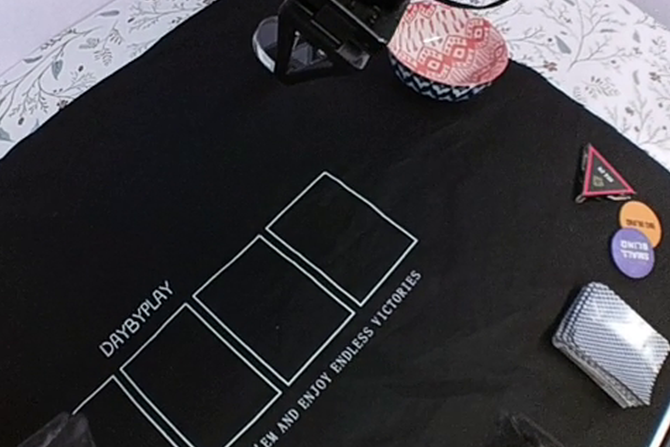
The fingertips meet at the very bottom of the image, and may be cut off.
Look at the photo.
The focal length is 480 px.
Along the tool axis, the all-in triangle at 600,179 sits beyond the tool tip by 28.4 cm.
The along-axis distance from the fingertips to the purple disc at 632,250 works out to 23.0 cm.
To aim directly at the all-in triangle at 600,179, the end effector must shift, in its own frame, down.
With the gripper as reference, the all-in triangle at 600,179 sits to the right.
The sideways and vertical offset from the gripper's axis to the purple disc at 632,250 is 29.8 cm right and 9.8 cm down.
